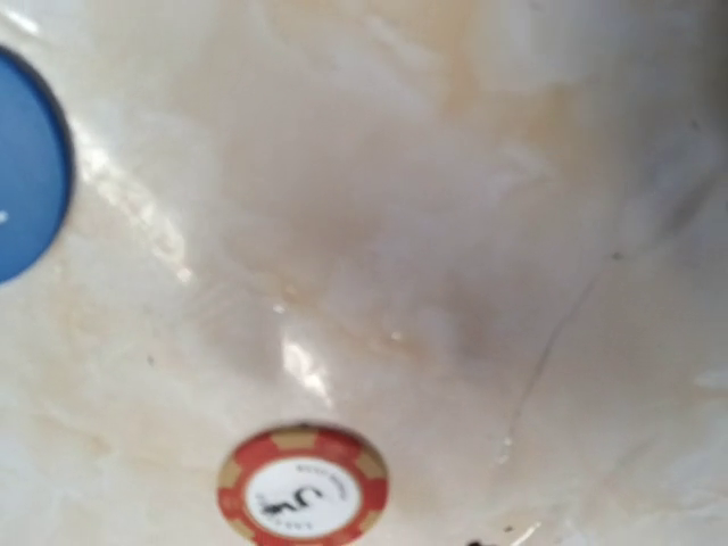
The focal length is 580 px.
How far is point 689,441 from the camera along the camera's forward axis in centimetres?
13.8

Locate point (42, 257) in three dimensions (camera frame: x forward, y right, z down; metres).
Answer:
(0.102, -0.060, -0.003)

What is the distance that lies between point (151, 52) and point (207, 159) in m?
0.020

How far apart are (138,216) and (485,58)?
0.221 ft

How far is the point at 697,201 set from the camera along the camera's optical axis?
11.0 cm

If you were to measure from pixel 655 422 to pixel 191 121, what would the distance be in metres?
0.127

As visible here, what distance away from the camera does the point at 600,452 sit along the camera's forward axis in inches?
5.35

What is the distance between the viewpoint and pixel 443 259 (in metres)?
0.110

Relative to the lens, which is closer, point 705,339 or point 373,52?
point 373,52

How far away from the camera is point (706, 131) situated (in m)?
0.104

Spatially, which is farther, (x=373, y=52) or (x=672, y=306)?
(x=672, y=306)

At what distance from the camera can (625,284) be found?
0.382ft

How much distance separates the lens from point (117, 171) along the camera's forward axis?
9.7 centimetres

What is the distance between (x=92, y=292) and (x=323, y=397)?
0.051 metres

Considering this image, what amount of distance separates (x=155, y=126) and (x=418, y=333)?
2.51 inches

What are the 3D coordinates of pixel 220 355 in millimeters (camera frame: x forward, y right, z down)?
(115, -28, 17)

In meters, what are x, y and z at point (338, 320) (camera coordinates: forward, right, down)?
(0.114, -0.004, 0.009)

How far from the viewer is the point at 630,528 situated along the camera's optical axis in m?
0.150

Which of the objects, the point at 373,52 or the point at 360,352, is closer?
the point at 373,52

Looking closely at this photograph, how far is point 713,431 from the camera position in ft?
0.453
